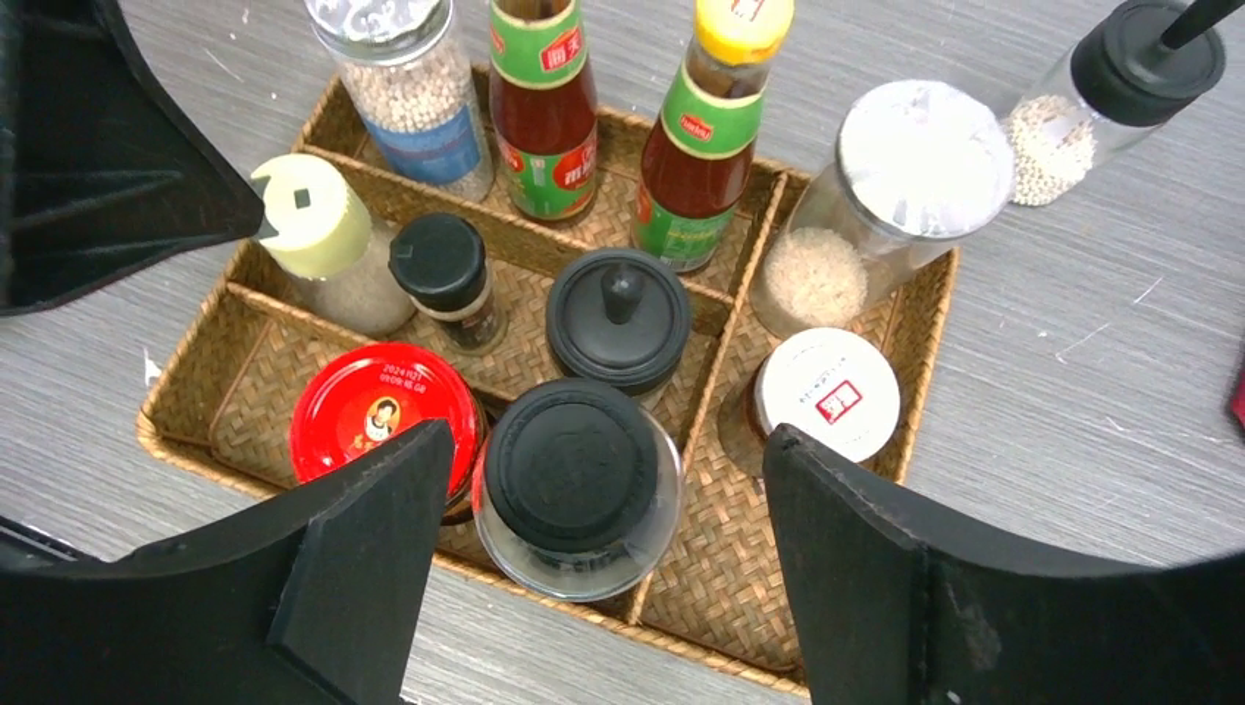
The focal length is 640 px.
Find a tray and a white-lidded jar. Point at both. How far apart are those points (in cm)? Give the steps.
Tray: pixel (706, 610), depth ≈ 34.2 cm
White-lidded jar: pixel (317, 235), depth ≈ 27.1 cm
Gap across the image ≈ 25.8 cm
Depth gap = 34.2 − 27.1 = 7.1 cm
Straight-line distance = √(gap across the image² + depth gap²) = √(25.8² + 7.1²) = 26.8 cm
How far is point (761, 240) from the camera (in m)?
0.331
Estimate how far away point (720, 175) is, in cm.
27.8
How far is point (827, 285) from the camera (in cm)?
30.4
